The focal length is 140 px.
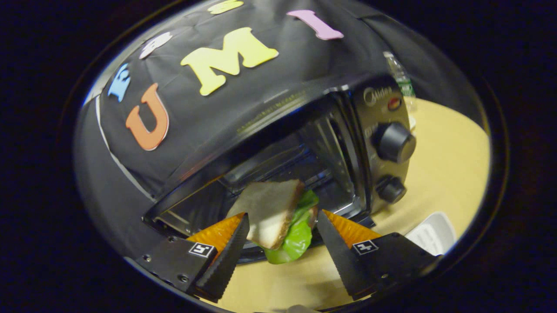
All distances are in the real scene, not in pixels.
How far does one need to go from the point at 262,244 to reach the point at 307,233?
5.7cm

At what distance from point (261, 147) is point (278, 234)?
11.9 centimetres

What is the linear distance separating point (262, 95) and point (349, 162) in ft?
1.484

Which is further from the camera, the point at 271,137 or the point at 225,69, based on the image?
the point at 225,69

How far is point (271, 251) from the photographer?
0.142 meters

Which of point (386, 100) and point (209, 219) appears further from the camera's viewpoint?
point (209, 219)

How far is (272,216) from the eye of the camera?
0.536 ft

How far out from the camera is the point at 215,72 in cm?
38.7

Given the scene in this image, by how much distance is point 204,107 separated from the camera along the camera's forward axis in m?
0.441

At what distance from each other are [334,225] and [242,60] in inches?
23.15

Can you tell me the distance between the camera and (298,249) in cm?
13.6

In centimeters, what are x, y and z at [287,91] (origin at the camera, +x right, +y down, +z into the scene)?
(3.0, -28.7, 45.4)

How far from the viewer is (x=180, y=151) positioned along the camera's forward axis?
510 mm

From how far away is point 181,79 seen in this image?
0.359 metres

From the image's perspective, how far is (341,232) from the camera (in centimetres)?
9.0

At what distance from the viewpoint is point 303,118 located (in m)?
0.079

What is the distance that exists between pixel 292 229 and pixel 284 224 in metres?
0.017

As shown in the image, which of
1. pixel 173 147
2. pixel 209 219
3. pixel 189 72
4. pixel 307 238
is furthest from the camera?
pixel 173 147

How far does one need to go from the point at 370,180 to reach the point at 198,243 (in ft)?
0.513

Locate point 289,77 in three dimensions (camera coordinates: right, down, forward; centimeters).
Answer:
(3.6, -34.1, 42.4)

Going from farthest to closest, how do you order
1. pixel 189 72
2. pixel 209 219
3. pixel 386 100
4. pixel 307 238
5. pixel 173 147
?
pixel 173 147 → pixel 189 72 → pixel 209 219 → pixel 307 238 → pixel 386 100

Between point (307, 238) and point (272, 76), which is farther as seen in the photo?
point (272, 76)

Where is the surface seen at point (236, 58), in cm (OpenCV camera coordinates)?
(-16.0, -42.9, 36.4)
